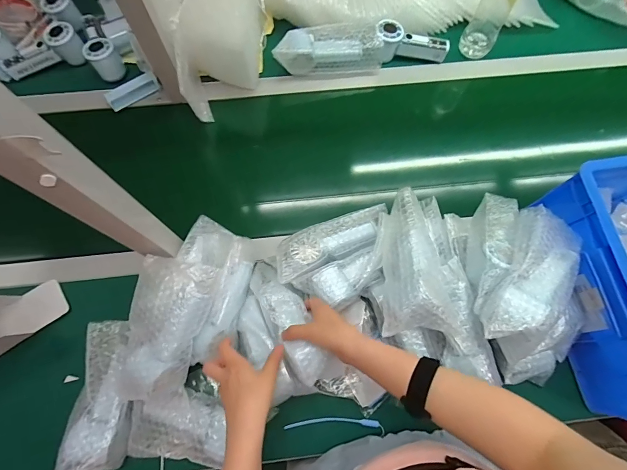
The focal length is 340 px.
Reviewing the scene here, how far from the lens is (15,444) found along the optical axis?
0.633 m

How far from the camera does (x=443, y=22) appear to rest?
28.66 inches

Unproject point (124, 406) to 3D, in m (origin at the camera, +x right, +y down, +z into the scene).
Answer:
(-0.264, 0.240, 0.475)

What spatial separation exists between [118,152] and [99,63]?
0.167 m

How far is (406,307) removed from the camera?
0.431 m

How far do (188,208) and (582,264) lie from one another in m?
0.776

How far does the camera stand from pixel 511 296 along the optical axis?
0.419m

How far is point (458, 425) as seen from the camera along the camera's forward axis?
0.345 m

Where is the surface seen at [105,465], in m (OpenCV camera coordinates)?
(-0.268, 0.297, 0.439)

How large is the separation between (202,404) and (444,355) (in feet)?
1.142

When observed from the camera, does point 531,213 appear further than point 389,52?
No

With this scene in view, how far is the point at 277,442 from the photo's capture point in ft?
1.624

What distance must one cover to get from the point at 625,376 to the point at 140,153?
2.973 ft

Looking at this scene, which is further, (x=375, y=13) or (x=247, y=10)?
(x=375, y=13)

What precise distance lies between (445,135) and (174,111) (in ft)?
3.246

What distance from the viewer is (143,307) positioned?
453 millimetres

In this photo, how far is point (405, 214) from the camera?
0.490 meters

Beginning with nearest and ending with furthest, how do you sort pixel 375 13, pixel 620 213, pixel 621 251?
pixel 621 251, pixel 620 213, pixel 375 13

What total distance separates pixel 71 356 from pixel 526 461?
0.641m

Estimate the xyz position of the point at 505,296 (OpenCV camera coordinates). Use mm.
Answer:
(238, 76, 420)

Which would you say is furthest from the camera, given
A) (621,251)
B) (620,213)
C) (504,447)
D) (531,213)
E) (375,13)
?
(375,13)

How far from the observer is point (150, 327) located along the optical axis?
1.450 ft

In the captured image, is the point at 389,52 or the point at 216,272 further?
the point at 389,52
